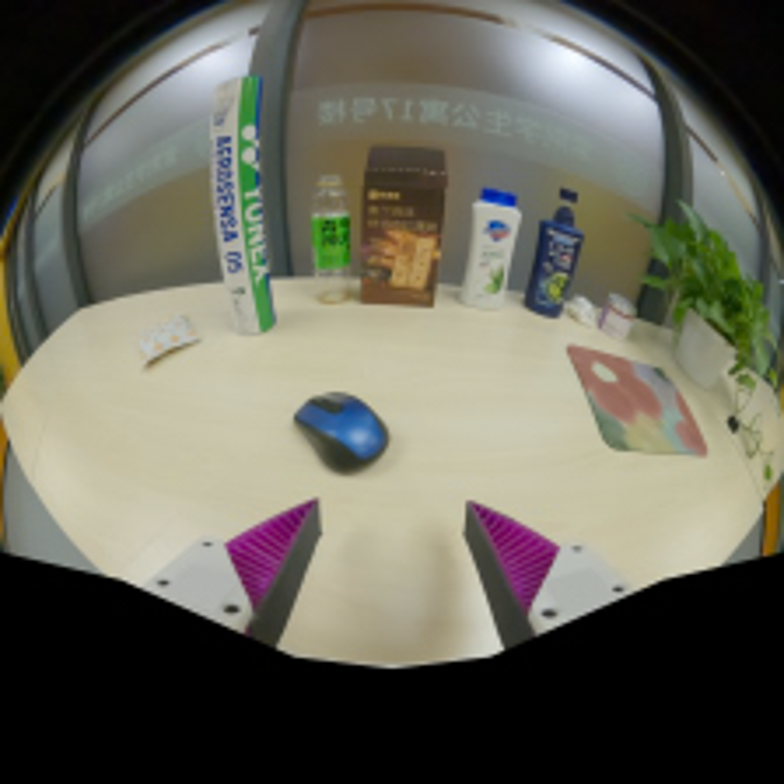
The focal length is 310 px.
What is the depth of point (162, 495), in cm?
21.0
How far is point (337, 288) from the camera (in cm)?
46.1
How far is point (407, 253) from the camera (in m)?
0.420
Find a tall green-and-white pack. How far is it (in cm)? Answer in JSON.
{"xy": [250, 250], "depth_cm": 32.8}
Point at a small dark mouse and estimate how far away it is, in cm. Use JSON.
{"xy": [348, 435], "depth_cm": 23.8}
